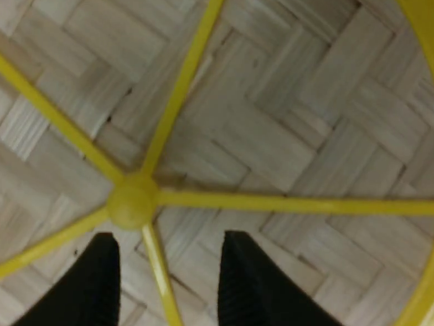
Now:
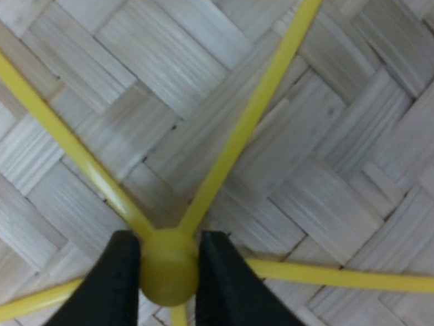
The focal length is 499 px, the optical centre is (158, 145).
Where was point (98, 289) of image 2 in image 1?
on the gripper
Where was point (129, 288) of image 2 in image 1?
on the gripper
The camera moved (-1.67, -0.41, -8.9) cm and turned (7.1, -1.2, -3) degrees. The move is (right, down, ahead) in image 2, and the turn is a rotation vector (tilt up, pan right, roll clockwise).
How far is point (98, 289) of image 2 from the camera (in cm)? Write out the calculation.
Match in image 1: it moves with the camera, so can't triangulate
Depth ≈ 8.8 cm
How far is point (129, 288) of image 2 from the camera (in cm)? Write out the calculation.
Match in image 1: it moves with the camera, so can't triangulate
Depth ≈ 9.2 cm
